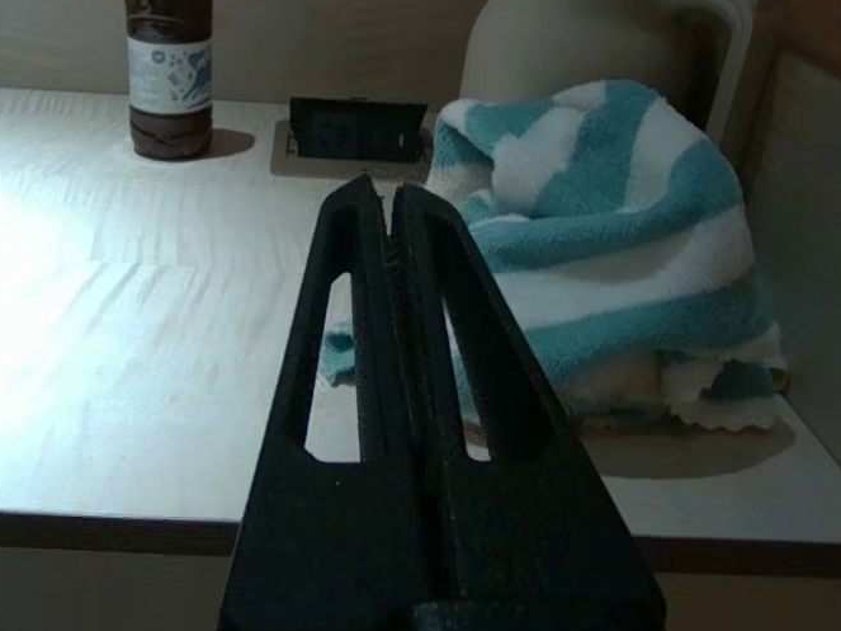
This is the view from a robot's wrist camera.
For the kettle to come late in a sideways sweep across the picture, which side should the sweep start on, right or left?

left

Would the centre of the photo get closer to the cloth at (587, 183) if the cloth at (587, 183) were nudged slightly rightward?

no

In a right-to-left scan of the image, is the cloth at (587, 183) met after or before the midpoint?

before

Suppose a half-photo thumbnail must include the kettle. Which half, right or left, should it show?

right

